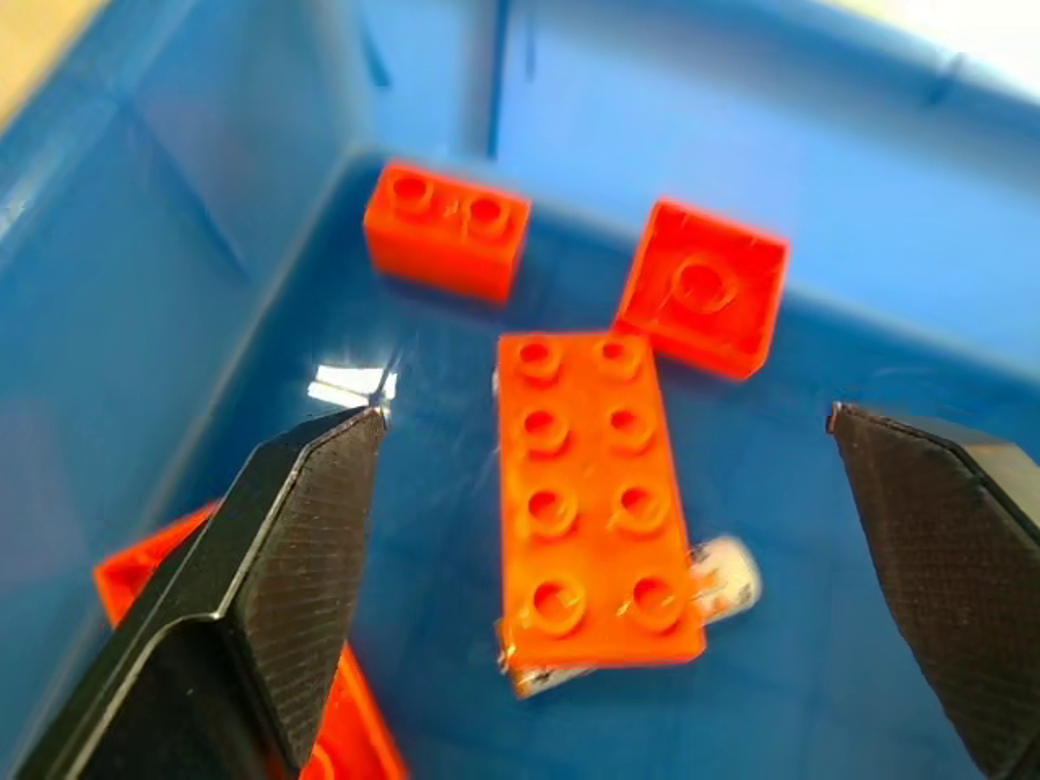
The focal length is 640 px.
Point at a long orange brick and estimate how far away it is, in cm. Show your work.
Position in the image: (592, 506)
Edges: (571, 333), (606, 666)
Span in the image = sqrt((606 - 571)**2 + (666 - 333)**2) = 335 px
Physical span ~ 6.4 cm
Depth = focal length * physical span / span in the image = 640 * 6.4 / 335 = 12.2 cm
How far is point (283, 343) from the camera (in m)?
0.151
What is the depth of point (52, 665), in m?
0.117
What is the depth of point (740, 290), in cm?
15.0
